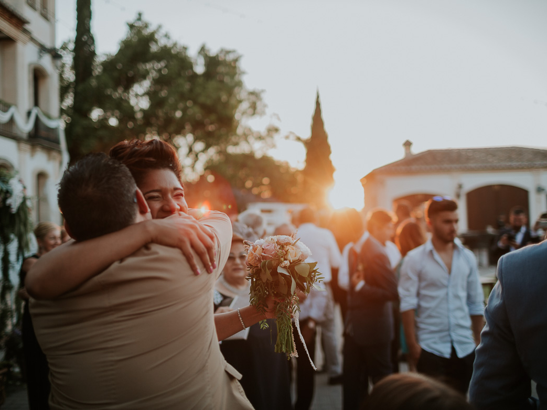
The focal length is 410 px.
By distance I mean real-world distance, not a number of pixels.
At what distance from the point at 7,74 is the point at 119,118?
8.55 metres

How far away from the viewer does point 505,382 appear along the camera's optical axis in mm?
1605

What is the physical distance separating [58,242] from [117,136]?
64.8ft

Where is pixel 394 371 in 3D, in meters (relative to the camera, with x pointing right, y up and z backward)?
(1.38, -1.91, -4.70)

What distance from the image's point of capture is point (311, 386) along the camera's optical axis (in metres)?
4.43

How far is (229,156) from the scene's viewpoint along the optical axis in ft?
82.8

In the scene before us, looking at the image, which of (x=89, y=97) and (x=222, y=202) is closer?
(x=222, y=202)

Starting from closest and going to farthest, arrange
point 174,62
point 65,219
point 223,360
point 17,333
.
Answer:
point 65,219 < point 223,360 < point 17,333 < point 174,62

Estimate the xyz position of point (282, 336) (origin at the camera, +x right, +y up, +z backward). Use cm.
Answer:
(5, -66, -205)

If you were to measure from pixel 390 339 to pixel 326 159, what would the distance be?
3582 centimetres

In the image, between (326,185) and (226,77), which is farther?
(326,185)

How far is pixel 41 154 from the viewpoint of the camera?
1648 centimetres

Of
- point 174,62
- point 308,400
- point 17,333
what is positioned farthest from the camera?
point 174,62

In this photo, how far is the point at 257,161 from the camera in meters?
27.0

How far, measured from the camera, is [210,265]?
1461mm

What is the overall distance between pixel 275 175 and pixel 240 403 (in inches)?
1023

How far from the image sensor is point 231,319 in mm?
2087

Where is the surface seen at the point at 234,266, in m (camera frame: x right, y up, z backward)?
(-0.31, -0.49, -3.26)

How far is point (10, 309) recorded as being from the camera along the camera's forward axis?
5.78 meters

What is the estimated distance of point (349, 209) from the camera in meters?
6.39

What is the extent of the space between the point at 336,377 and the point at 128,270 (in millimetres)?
5231

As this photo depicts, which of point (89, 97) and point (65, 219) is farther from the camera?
point (89, 97)

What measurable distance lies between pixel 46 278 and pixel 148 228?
1.13 feet
